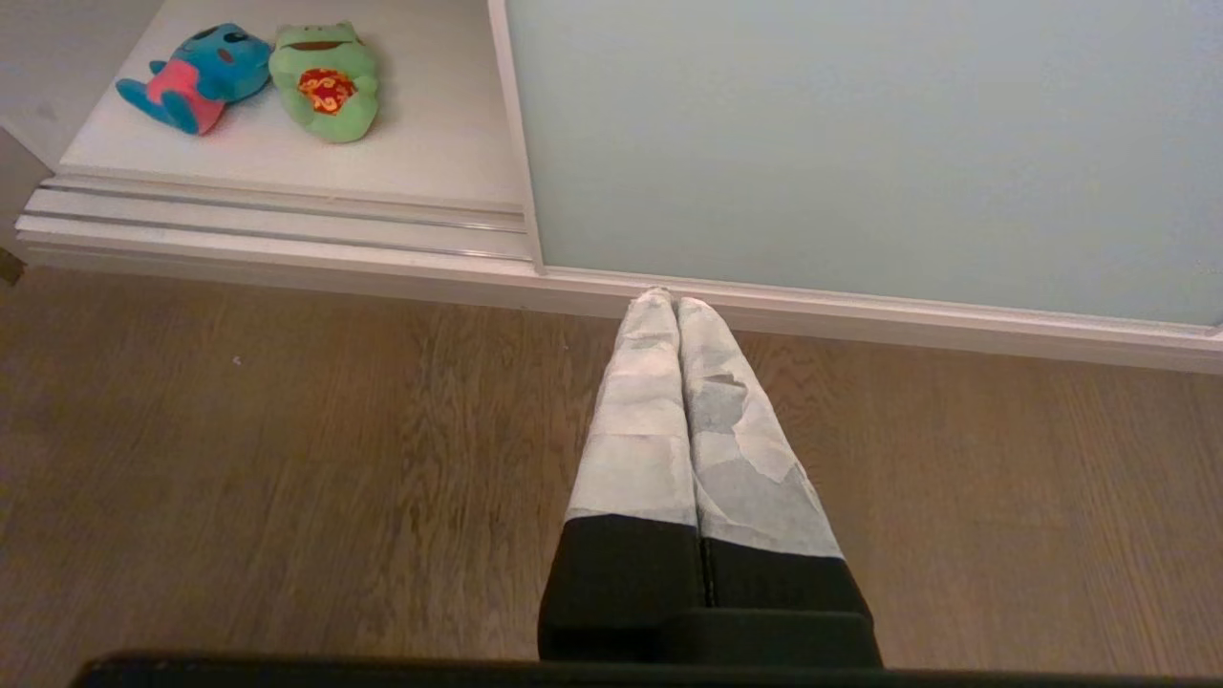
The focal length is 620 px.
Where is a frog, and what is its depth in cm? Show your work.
Pixel: (325, 63)
Edge pixels: (276, 87), (376, 79)
Span in pixels = √((376 - 276)² + (87 - 79)²) = 100 px
Actual span ≈ 12.2 cm
Distance = focal length × actual span / span in pixels = 620 × 12.2 / 100 = 75.6 cm
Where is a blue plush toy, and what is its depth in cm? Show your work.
Pixel: (214, 73)
Edge pixels: (148, 114), (266, 43)
Span in pixels = √((266 - 148)² + (114 - 43)²) = 138 px
Actual span ≈ 16.9 cm
Distance = focal length × actual span / span in pixels = 620 × 16.9 / 138 = 75.9 cm
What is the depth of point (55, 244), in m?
0.75
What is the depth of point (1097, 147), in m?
0.51
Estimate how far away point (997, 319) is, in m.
0.72
